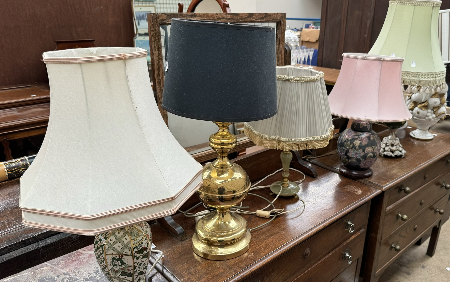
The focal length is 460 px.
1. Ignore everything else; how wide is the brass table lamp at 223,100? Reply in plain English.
I'd say 0.30 m.
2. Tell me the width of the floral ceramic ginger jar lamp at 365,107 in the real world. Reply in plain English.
Close to 0.34 m.
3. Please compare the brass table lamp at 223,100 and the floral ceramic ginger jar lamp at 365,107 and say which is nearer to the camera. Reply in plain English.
The brass table lamp, by the look of it.
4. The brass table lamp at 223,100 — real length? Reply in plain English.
About 0.66 m.
